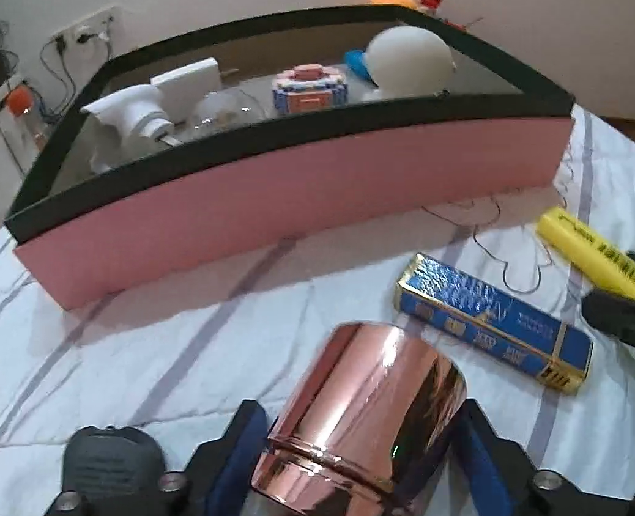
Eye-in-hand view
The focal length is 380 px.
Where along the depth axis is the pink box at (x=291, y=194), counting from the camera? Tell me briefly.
15.7 centimetres from the camera.
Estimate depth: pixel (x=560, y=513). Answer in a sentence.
It's 5.1 centimetres away.
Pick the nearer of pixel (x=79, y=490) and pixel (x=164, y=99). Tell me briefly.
Going with pixel (x=79, y=490).
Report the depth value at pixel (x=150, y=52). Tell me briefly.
27.9 centimetres.
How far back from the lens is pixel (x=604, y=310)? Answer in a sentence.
It's about 12.1 centimetres away.
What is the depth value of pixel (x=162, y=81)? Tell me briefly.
23.4 centimetres from the camera.
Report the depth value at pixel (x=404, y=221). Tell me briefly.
17.5 centimetres from the camera.
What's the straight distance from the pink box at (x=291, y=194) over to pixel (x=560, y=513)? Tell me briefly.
Looks like 14.4 centimetres.
